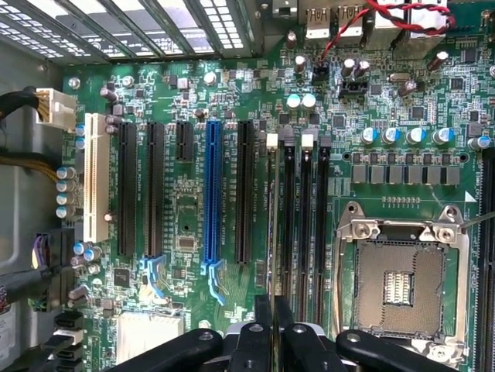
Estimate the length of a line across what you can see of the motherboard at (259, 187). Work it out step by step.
Real size: about 27.4 cm
Edge pixels: (57, 187), (484, 187)
Apparent size = 484 - 57 = 427 px
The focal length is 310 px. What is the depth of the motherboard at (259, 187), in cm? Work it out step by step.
Distance = focal length * real size / apparent size = 310 * 27.4 / 427 = 19.9 cm
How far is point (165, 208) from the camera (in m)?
0.209
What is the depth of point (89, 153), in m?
0.200
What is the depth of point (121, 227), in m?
0.203
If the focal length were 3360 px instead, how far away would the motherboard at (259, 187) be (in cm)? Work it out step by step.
Distance = focal length * real size / apparent size = 3360 * 27.4 / 427 = 215.6 cm
